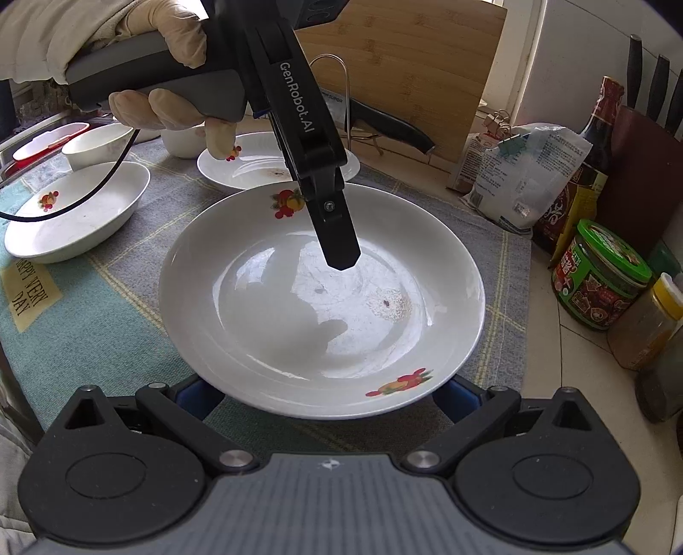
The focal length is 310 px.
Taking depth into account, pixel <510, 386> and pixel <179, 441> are 212 millimetres apart.
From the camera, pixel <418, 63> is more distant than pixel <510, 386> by 132 millimetres.
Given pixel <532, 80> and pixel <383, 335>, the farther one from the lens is pixel <532, 80>.
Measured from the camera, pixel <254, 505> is 44 millimetres away.
